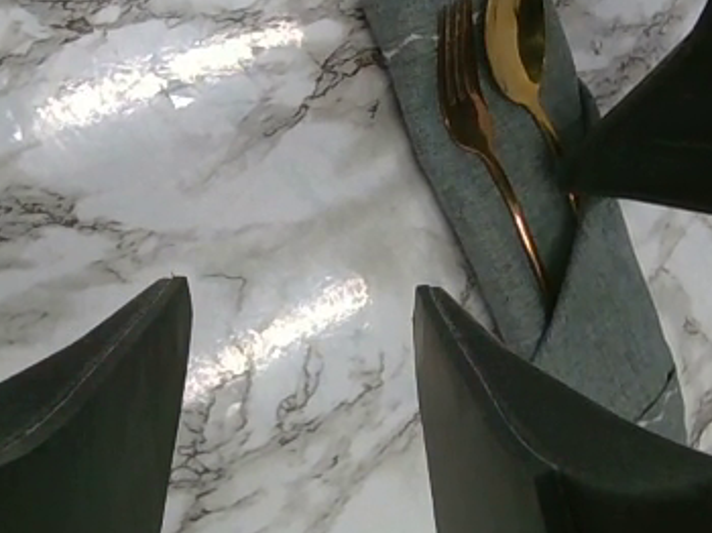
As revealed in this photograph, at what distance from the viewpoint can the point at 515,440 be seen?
0.079 m

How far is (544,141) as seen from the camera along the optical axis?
1.066 feet

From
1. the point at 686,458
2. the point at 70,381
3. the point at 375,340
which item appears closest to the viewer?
the point at 686,458

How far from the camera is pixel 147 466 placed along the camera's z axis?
11.8 cm

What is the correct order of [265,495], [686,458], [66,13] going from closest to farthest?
1. [686,458]
2. [66,13]
3. [265,495]

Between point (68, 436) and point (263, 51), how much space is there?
0.213 meters

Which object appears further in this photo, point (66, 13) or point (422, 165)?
point (422, 165)

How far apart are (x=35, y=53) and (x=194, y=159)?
0.195ft

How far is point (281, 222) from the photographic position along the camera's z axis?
28.1 centimetres

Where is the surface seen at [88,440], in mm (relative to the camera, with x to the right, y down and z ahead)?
(-30, 20, 90)

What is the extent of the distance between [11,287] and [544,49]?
0.721 feet

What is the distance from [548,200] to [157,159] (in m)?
0.160

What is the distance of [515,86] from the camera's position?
308mm

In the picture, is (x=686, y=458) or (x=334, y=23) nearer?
(x=686, y=458)

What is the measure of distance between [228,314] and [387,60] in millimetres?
109

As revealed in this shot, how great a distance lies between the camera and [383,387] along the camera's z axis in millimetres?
307

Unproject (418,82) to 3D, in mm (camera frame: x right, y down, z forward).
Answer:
(23, -68, 290)

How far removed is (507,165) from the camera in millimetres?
315

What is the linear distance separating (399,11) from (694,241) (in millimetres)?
222

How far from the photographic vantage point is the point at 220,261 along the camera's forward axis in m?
0.269

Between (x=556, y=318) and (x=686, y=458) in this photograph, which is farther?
(x=556, y=318)

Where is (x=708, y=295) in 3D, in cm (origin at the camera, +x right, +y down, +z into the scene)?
(18.4, 1.5, 42.2)

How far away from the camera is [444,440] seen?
114 mm
